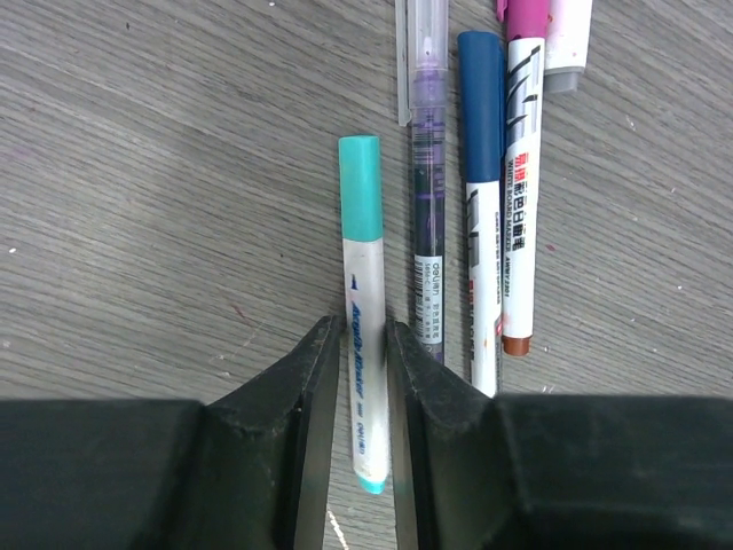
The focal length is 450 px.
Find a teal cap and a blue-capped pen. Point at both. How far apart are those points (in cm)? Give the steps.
Teal cap: pixel (360, 171), depth ≈ 12.7 cm
Blue-capped pen: pixel (482, 62), depth ≈ 12.5 cm
Gap across the image ≈ 4.6 cm
Depth gap = 12.7 - 12.5 = 0.2 cm
Distance = √(gap across the image² + depth gap²) = √(4.6² + 0.2²) = 4.6 cm
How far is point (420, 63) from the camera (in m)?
0.12
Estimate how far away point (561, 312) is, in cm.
16.2
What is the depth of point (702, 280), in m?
0.17
